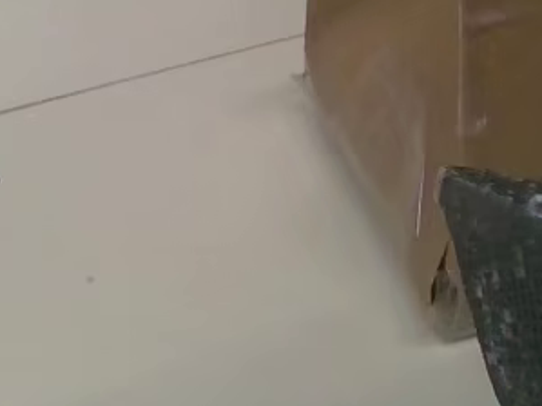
farthest of the spot at pixel [535, 323] and the spot at pixel [183, 73] ... spot at pixel [183, 73]
Euclidean the spot at pixel [33, 98]–the spot at pixel [535, 323] (cm) ... 25
3D dist the spot at pixel [48, 116] to the spot at pixel [109, 75] (cm) ... 3
the spot at pixel [109, 75] camera distance (cm) ... 30
